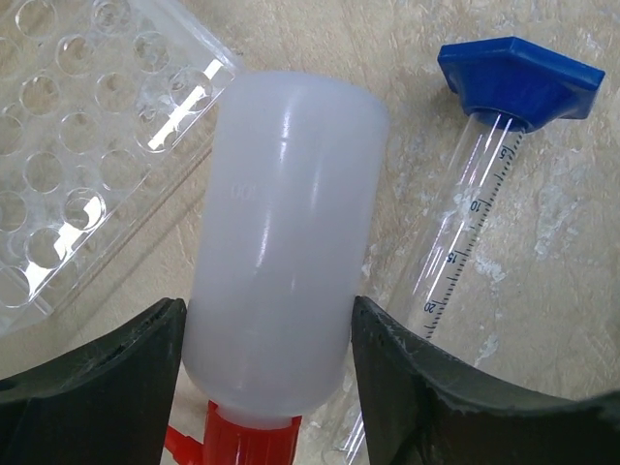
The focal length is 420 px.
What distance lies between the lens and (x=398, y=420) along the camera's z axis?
0.089 metres

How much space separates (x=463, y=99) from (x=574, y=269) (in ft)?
0.296

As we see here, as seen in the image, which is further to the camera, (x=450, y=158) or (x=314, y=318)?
(x=450, y=158)

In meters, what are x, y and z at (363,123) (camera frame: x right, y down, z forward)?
(0.016, -0.032, 0.125)

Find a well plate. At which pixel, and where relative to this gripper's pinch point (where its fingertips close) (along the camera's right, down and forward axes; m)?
(37, 166), offset (-0.101, -0.054, 0.023)

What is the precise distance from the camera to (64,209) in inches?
6.77

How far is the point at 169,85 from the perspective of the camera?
6.79 inches

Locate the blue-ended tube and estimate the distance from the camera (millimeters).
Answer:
[462, 212], 154 millimeters

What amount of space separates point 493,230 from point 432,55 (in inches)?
3.07

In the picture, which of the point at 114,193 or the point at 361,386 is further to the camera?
the point at 114,193

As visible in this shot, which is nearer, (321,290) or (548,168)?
(321,290)

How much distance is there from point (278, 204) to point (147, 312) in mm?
50

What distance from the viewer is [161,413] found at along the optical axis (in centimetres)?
11.5

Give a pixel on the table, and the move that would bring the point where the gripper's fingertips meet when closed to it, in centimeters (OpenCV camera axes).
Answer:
[608, 241], offset (14.2, -2.2, 3.5)

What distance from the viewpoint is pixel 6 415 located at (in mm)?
50

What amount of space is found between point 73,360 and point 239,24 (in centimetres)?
14.7

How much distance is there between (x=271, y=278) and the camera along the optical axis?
0.119 m

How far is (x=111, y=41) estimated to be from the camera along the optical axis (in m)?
0.171

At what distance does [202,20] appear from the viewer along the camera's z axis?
174 millimetres

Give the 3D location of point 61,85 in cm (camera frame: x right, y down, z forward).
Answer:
(-10.5, -6.2, 17.0)
